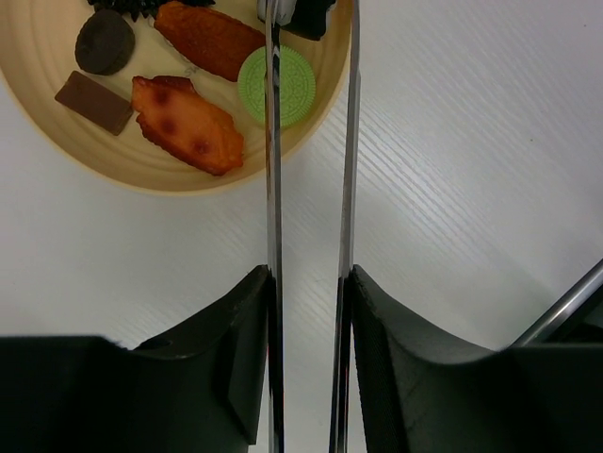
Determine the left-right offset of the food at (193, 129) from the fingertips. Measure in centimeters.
6.5 cm to the left to line up with the food at (193, 129).

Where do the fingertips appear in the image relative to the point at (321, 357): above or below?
In the image, the fingertips are above the point at (321, 357).

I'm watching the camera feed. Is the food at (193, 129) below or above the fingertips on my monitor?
In the photo, the food at (193, 129) is above the fingertips.

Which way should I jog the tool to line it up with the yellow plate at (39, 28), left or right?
The yellow plate at (39, 28)? left.

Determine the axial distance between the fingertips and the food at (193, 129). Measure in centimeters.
9.2 cm from the fingertips.

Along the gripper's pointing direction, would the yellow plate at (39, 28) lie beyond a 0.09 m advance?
Yes

